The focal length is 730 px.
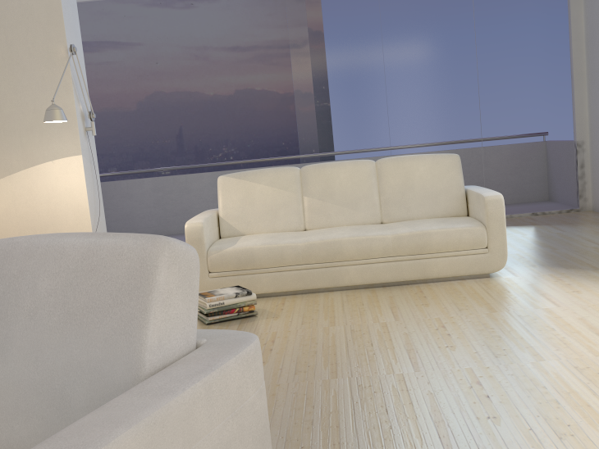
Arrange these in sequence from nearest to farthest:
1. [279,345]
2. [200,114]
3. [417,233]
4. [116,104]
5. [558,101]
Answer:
[279,345] → [417,233] → [558,101] → [116,104] → [200,114]

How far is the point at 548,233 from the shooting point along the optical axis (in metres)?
6.62

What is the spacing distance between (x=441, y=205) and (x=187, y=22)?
9.00 meters

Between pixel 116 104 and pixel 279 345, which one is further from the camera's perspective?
pixel 116 104

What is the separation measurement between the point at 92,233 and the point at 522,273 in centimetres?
385

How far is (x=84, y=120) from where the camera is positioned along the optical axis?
560cm

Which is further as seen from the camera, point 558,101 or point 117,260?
point 558,101

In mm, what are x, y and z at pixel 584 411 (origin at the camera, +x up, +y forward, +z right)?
(-655, 2506, 996)

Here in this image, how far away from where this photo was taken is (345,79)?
789cm

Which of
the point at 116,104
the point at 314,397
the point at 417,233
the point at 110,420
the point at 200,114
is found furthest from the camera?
the point at 200,114

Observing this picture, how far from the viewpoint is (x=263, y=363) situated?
3.46 meters

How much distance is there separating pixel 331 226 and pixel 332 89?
2890 millimetres

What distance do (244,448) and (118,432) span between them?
0.45 metres

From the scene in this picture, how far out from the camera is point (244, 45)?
13867 mm

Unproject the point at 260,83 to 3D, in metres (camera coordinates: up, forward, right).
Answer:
(2.73, 14.11, -0.75)

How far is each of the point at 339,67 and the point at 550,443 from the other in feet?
20.0

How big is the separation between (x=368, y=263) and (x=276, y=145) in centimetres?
967

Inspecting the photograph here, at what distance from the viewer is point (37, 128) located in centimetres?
546

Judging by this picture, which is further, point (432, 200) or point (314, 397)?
point (432, 200)

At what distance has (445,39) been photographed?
25.6 ft

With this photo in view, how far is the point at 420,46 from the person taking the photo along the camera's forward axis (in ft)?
25.7

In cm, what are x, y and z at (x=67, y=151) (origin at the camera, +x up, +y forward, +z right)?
(54, 548, -173)

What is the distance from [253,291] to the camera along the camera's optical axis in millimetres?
4961
